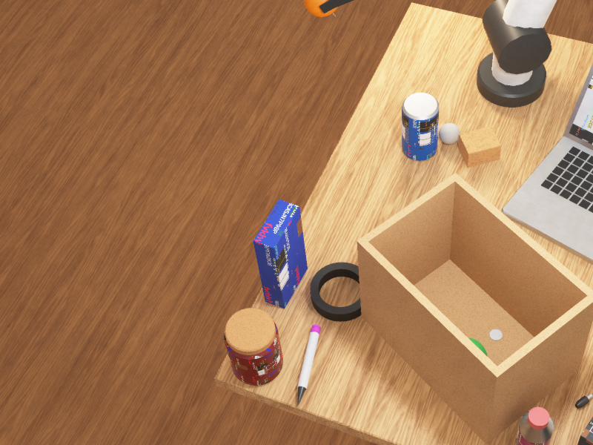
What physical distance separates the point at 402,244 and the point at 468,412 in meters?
0.28

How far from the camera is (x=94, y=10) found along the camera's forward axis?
343.1 centimetres

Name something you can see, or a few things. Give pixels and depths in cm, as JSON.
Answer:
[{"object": "marker", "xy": [307, 361], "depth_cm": 168.8}, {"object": "can", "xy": [419, 126], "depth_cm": 185.2}]

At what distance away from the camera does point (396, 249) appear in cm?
164.4

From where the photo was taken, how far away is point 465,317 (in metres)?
1.73

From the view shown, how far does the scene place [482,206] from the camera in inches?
62.79

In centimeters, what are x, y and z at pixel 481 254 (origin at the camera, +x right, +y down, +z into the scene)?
(30.0, 5.2, 168.7)

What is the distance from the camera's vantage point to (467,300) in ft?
5.73

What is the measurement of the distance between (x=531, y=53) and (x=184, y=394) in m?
1.22

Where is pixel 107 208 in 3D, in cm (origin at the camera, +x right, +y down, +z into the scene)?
(-53.1, -3.9, 293.2)

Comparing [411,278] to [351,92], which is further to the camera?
[351,92]

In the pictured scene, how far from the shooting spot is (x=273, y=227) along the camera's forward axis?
1.65 m

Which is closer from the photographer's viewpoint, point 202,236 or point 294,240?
point 294,240

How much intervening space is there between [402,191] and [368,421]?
18.08 inches

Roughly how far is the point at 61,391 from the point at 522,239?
1.45 metres

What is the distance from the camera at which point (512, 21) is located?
1.87 m

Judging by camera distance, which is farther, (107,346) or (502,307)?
(107,346)

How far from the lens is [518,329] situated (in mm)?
1705
